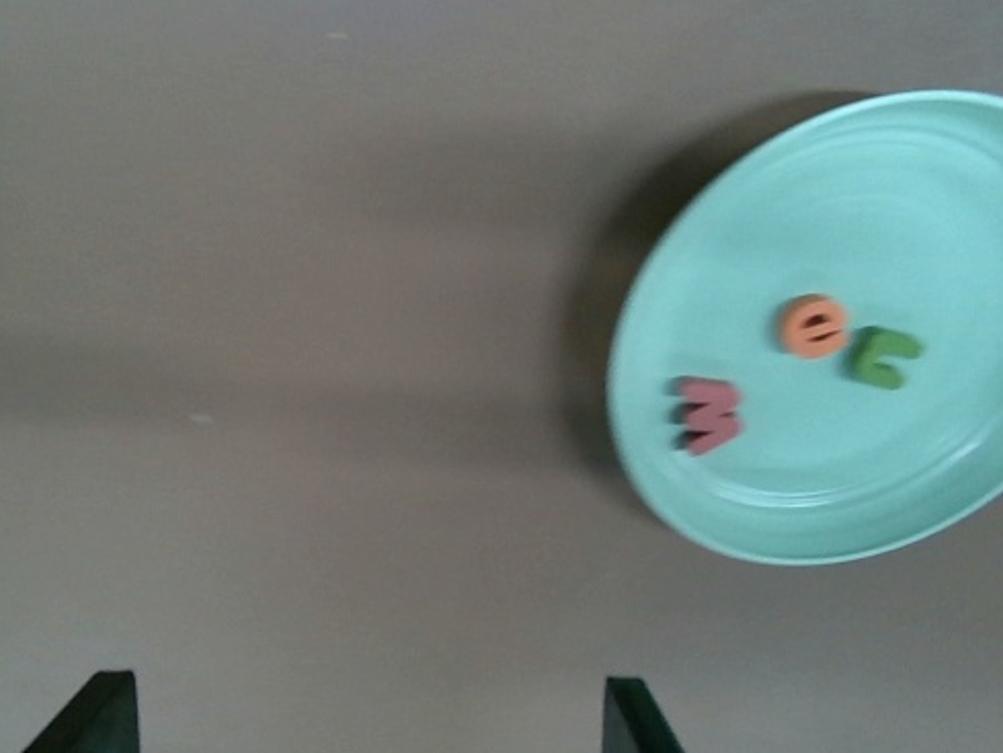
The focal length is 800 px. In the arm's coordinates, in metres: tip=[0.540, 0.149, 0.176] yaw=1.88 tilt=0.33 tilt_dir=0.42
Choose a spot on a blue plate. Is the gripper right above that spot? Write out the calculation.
Blue plate: at (924, 208)
Spot straight below the gripper: (379, 360)
Gap right in the image: about 0.210 m
Gap up in the image: about 0.060 m
Image right, in the arm's axes = (cos(yaw), sin(yaw)) = (cos(1.88), sin(1.88)) = (-0.304, 0.953)
Image up, in the arm's axes = (-sin(yaw), cos(yaw)) = (-0.953, -0.304)
Move = gap right * image right + gap up * image up = 0.210 * (-0.304, 0.953) + 0.060 * (-0.953, -0.304) = (-0.121, 0.182) m
Target = tip + move = (0.540, 0.149) + (-0.121, 0.182) = (0.419, 0.331) m
Distance to move = sqrt((-0.121)^2 + 0.182^2) = 0.219 m
Lined up (within 0.02 m)? 0.219 >= 0.02, so no
